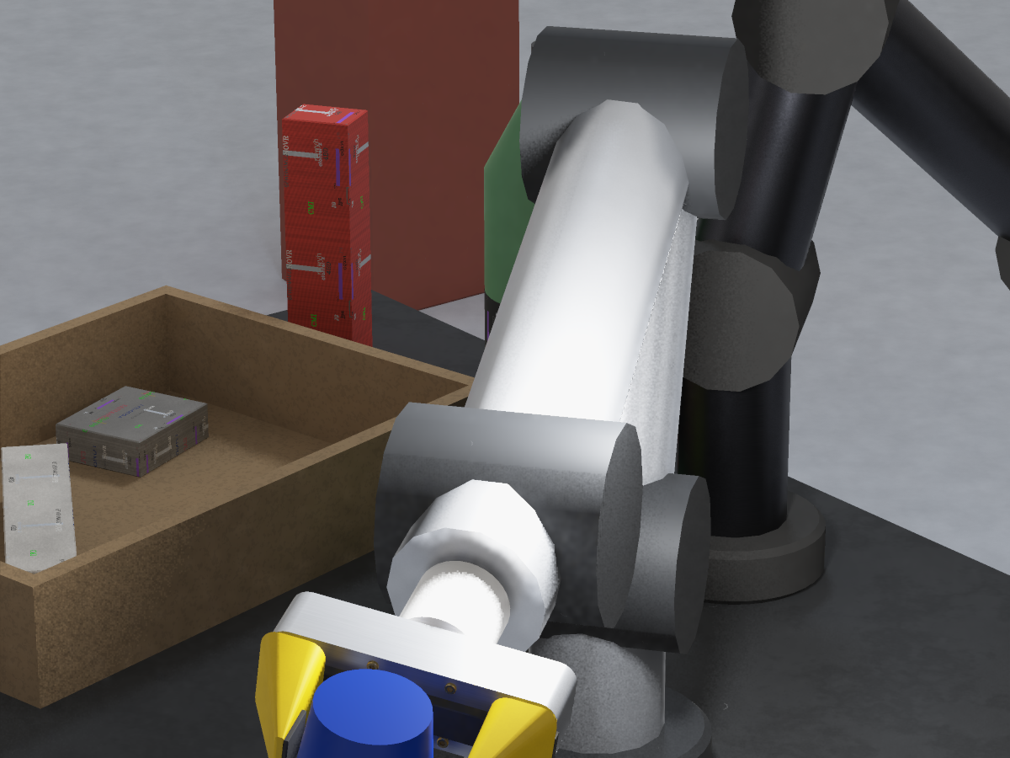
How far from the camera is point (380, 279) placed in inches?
180.66

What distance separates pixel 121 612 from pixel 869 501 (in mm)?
2244

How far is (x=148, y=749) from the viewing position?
5.862 feet

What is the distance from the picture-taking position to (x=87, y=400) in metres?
2.219

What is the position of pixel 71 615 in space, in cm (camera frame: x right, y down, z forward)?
(-24.4, 13.3, 183.5)

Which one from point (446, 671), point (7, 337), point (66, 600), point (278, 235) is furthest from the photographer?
point (278, 235)

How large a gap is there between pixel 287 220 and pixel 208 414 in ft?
0.481

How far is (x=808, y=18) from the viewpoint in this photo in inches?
71.79

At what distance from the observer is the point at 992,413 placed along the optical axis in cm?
428.0

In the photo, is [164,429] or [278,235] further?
[278,235]

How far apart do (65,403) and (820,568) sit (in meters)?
0.545

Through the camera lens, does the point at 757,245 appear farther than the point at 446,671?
Yes

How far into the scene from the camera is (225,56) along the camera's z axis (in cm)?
591.3

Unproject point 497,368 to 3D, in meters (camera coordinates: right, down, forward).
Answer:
(-0.003, -0.005, 1.509)

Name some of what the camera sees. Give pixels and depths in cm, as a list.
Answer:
- box (328, 221): 225.1 cm

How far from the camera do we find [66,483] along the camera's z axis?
2.031m

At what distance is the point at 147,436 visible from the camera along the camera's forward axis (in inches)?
84.03

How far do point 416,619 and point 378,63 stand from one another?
315.4 cm
